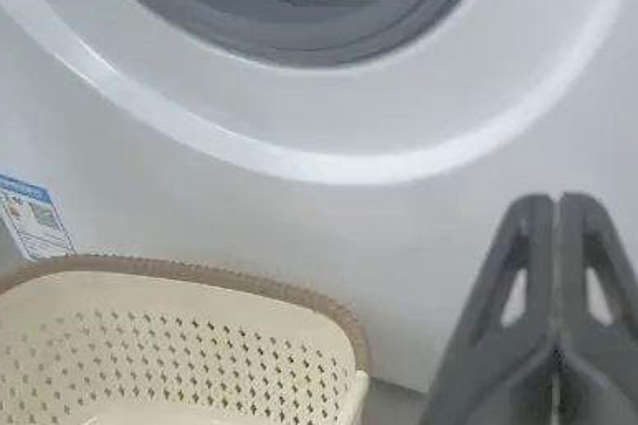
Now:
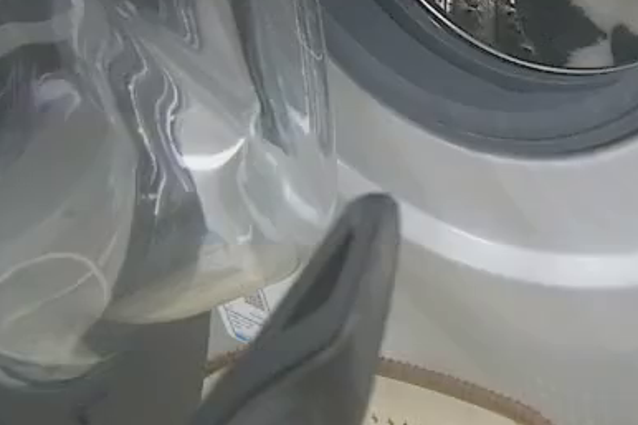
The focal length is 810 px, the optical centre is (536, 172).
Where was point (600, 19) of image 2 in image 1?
out of view
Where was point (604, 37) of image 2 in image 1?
out of view
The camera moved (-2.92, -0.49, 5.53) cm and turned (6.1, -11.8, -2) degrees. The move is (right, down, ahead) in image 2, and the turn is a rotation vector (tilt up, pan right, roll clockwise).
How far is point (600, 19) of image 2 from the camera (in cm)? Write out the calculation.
In image 1: out of view, so can't triangulate
Depth ≈ 61.8 cm
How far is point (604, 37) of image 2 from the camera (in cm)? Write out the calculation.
In image 1: out of view, so can't triangulate
Depth ≈ 61.7 cm
